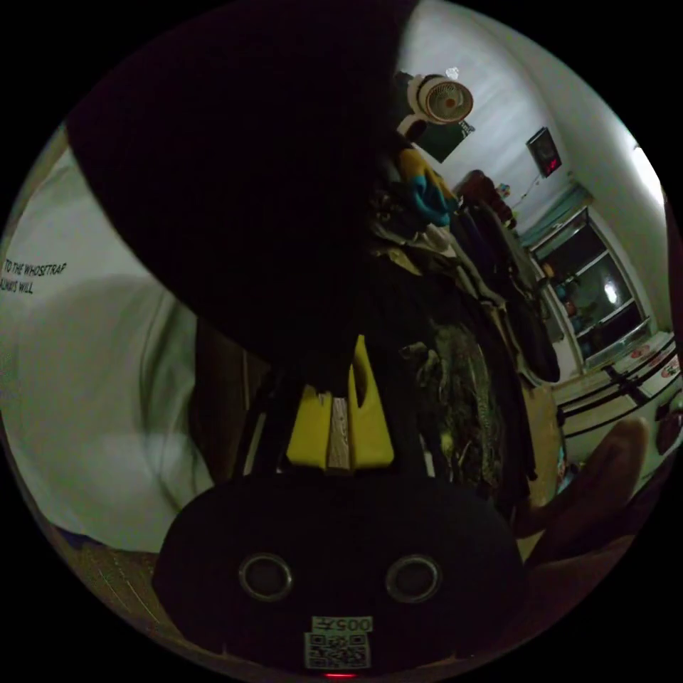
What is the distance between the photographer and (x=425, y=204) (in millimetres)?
416

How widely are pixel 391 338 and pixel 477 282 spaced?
0.65 meters

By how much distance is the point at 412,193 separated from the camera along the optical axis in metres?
0.37

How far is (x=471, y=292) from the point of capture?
2.574 ft

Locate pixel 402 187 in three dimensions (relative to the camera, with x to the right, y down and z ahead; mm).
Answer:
(140, -382, 376)

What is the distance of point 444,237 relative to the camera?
62.2 cm

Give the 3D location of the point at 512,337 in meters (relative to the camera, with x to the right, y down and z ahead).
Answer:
(0.934, -0.063, 0.880)

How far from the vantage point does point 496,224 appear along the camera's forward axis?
2.100 ft

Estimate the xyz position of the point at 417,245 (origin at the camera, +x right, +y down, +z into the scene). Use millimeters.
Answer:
(274, -378, 654)

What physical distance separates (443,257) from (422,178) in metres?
0.38

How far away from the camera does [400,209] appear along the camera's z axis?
44.9cm

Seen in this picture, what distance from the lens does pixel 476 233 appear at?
73.1 centimetres

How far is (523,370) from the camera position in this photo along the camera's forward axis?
31.01 inches

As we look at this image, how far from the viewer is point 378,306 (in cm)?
44.4
